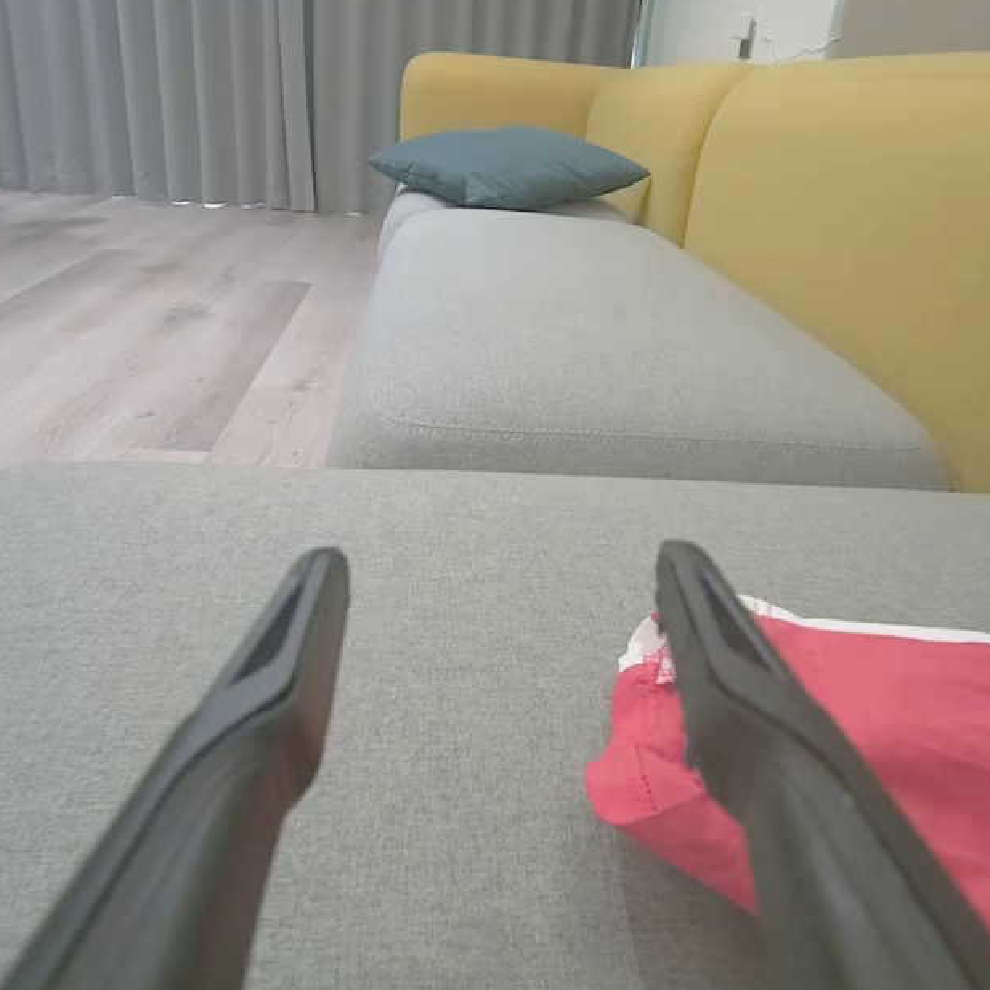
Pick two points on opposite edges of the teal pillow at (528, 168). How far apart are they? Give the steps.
Actual size ≈ 62.5 cm
Endpoints: (376, 168), (645, 168)
Size in the image = 645 − 376 = 269 px
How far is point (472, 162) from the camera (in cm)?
168.0
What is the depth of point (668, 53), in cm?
288.0
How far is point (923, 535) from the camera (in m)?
0.440
